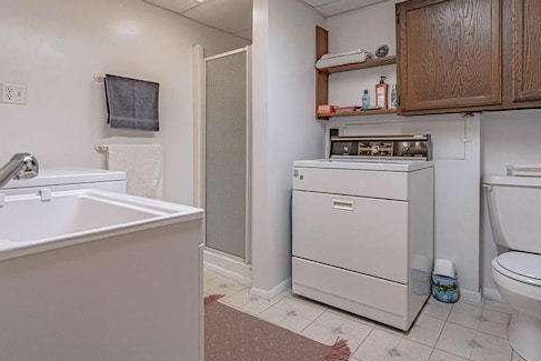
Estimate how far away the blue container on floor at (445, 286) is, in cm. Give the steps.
Opposite edges: (445, 276), (445, 303)
Physical size ≈ 17.5 cm
Size in the image = 303 − 276 = 27 px
Focal length ≈ 330 px
Distance from the camera = focal length × physical size ÷ size in the image = 330 × 17.5 ÷ 27 = 213.9 cm
